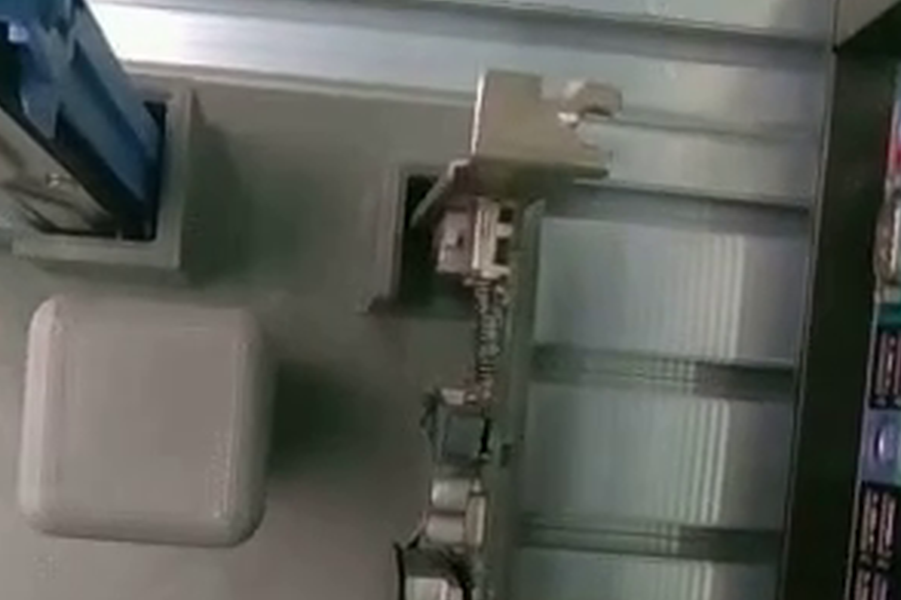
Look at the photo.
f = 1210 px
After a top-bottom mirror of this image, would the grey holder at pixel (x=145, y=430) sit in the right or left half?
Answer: left
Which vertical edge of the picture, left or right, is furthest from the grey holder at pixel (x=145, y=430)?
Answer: right
